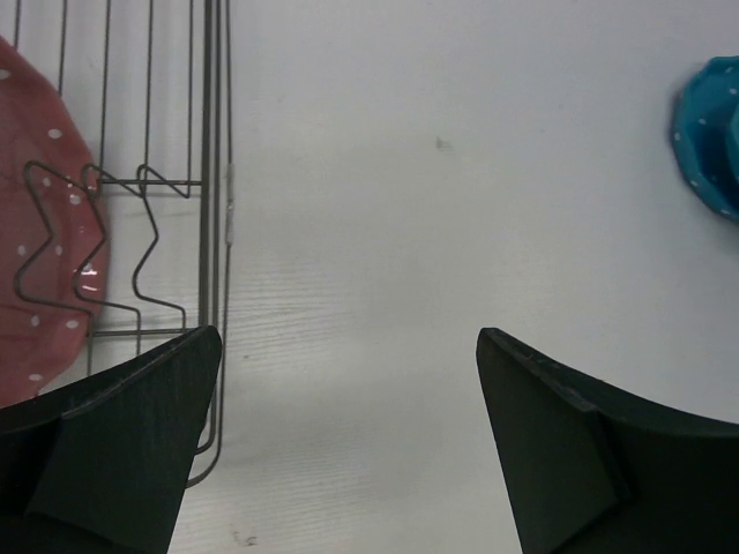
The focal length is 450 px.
[request] Check if pixel <241, 349> is closer to camera than pixel <506, 87>. (yes/no)
[reply] Yes
[request] Depth of pixel <452, 330> from the viewer? A rough figure will do.
[reply] 15in
[request] How far does the camera sit from pixel <140, 464>? A rough figure will do.
[reply] 4in
[request] Tell me the distance from the viewpoint to pixel <311, 322>. A rough figure will do.
[reply] 14in
[request] depth of pixel <308, 64>
A rough figure will do.
[reply] 15in
